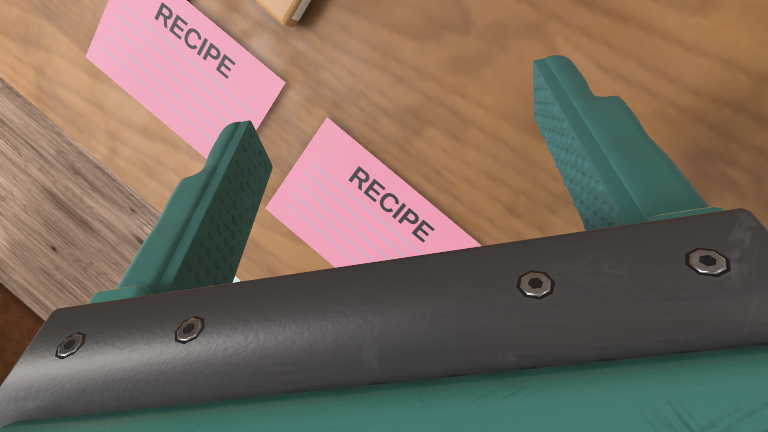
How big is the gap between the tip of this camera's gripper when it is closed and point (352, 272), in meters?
0.091

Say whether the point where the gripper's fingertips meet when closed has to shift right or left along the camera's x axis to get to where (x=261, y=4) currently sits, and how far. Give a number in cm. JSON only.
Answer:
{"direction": "left", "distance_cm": 7.0}

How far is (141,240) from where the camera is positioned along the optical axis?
1.502 m

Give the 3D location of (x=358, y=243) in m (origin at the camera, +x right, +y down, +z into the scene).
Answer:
(-0.016, 0.018, 0.290)

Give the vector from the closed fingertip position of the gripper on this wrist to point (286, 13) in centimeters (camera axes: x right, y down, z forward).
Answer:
(-5.6, -7.9, 9.9)

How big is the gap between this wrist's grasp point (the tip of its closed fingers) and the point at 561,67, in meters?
0.053

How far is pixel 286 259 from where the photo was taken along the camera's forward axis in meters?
0.310

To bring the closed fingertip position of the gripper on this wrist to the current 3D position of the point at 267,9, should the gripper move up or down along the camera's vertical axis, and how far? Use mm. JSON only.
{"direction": "up", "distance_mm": 82}

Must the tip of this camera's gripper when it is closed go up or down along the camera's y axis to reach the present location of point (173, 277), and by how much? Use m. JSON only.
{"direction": "down", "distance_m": 0.046}

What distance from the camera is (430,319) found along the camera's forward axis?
59 millimetres

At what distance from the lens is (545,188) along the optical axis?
254 mm

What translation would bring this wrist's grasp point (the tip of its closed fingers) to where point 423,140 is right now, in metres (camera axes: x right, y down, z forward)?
(0.021, -0.012, 0.115)

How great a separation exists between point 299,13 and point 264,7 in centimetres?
1.9

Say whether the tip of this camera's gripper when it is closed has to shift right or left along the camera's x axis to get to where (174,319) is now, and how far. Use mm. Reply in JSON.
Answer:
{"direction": "left", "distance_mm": 35}

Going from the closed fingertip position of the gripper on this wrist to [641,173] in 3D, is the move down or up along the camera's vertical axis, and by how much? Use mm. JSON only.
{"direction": "down", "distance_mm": 24}

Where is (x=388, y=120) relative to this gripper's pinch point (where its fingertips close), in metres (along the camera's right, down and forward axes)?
(0.000, -0.024, 0.117)

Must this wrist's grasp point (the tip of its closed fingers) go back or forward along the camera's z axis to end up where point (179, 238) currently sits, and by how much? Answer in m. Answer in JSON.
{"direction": "back", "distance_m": 0.042}

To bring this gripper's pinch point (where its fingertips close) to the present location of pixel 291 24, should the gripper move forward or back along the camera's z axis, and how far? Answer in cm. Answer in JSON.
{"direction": "forward", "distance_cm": 10.6}
